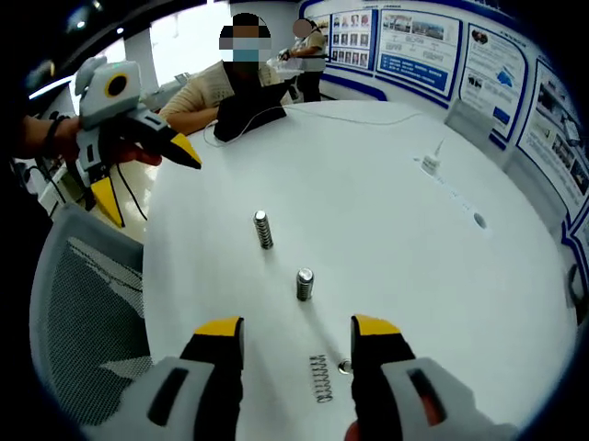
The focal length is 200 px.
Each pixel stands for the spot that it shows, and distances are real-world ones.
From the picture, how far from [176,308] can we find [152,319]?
1.71 inches

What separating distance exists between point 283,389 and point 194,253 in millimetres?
204

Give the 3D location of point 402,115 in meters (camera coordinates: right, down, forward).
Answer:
(0.438, -0.474, 0.627)

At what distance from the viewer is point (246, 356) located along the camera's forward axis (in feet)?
0.530

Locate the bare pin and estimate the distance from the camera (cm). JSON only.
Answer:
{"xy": [345, 367], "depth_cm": 15.1}

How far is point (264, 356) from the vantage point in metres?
0.163

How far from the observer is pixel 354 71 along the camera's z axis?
2.199 meters

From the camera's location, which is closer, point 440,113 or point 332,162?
point 332,162

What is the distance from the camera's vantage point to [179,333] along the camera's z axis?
170 millimetres

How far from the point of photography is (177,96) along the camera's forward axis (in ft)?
1.431

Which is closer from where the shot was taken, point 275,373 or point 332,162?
point 275,373

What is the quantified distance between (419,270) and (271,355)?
20.9cm

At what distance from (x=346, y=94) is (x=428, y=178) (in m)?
3.222

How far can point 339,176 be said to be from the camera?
0.336 meters

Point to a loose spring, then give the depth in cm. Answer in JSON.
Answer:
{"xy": [319, 379], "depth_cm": 14.7}

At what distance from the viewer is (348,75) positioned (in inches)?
93.45

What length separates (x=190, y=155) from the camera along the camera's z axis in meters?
0.170

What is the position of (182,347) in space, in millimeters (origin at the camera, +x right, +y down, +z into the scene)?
(-131, 136, 160)

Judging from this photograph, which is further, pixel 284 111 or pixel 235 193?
pixel 284 111

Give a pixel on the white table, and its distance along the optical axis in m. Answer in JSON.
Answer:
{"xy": [397, 175], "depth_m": 0.345}
